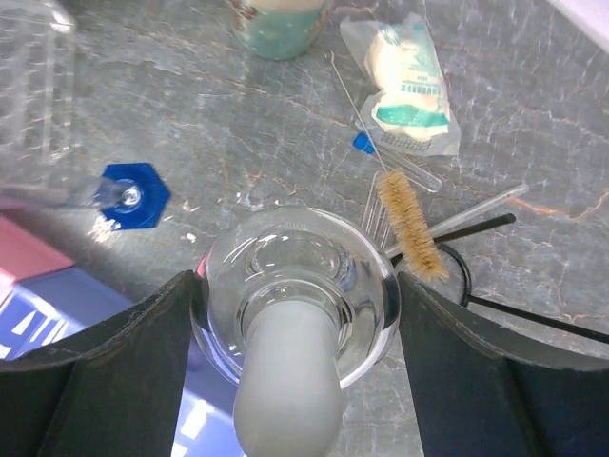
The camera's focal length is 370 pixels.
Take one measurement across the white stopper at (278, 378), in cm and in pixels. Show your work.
Physical size ~ 2.4 cm
Edges: (240, 378), (338, 378)
Apparent size = 338 - 240 = 98 px
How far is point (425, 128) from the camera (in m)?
0.288
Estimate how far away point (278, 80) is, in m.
0.302
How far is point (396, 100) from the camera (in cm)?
26.6
